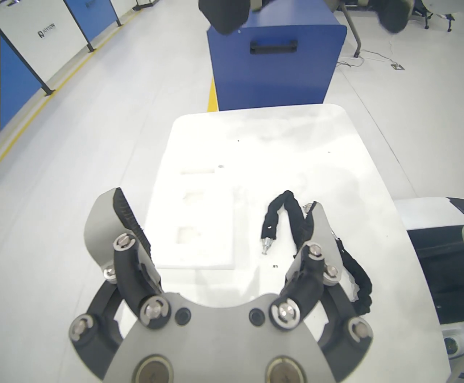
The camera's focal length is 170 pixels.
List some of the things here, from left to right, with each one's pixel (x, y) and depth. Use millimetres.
1. white foam tray: [189, 224], 387 mm
2. blue cabinet: [287, 52], 496 mm

